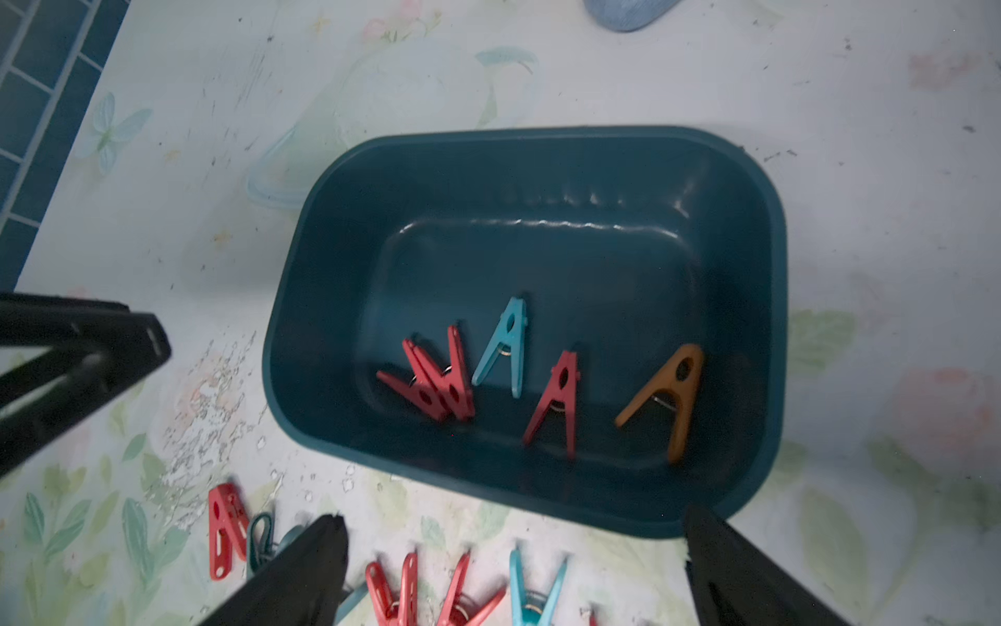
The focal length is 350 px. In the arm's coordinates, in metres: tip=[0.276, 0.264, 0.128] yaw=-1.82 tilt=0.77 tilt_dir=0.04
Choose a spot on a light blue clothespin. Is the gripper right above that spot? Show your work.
Light blue clothespin: pixel (509, 333)
Going straight down, the gripper lands at: (557, 476)
Offset right in the picture ≈ -0.027 m
Offset up in the picture ≈ 0.075 m
Picture right, in the arm's axes = (cos(yaw), sin(yaw)) = (cos(-1.82), sin(-1.82)) = (-0.247, -0.969)
Picture up, in the arm's axes = (-sin(yaw), cos(yaw)) = (0.969, -0.247)
Move = offset right × picture right + offset up × picture up = -0.027 × (-0.247, -0.969) + 0.075 × (0.969, -0.247) = (0.079, 0.008) m
New position = tip + move = (0.276, 0.264) + (0.079, 0.008) = (0.355, 0.272) m
Length of the move = √(0.079² + 0.008²) = 0.079 m
Lined up (within 0.02 m)? 0.079 ≥ 0.02, so no
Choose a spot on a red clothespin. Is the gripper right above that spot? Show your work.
Red clothespin: pixel (227, 516)
Going straight down, the gripper lands at: (557, 476)
Offset right in the picture ≈ -0.230 m
Offset up in the picture ≈ -0.034 m
Picture right, in the arm's axes = (cos(yaw), sin(yaw)) = (cos(-1.82), sin(-1.82)) = (-0.247, -0.969)
Picture up, in the arm's axes = (-sin(yaw), cos(yaw)) = (0.969, -0.247)
Move = offset right × picture right + offset up × picture up = -0.230 × (-0.247, -0.969) + (-0.034) × (0.969, -0.247) = (0.024, 0.231) m
New position = tip + move = (0.276, 0.264) + (0.024, 0.231) = (0.300, 0.495) m
Length of the move = √(0.024² + 0.231²) = 0.232 m
Lined up (within 0.02 m)? 0.232 ≥ 0.02, so no
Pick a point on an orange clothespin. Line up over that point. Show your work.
Orange clothespin: pixel (675, 379)
Going straight down, the gripper lands at: (557, 476)
Offset right in the picture ≈ 0.064 m
Offset up in the picture ≈ 0.046 m
Picture right, in the arm's axes = (cos(yaw), sin(yaw)) = (cos(-1.82), sin(-1.82)) = (-0.247, -0.969)
Picture up, in the arm's axes = (-sin(yaw), cos(yaw)) = (0.969, -0.247)
Move = offset right × picture right + offset up × picture up = 0.064 × (-0.247, -0.969) + 0.046 × (0.969, -0.247) = (0.029, -0.073) m
New position = tip + move = (0.276, 0.264) + (0.029, -0.073) = (0.305, 0.191) m
Length of the move = √(0.029² + (-0.073)²) = 0.079 m
Lined up before moving (within 0.02 m)? 0.079 ≥ 0.02, so no
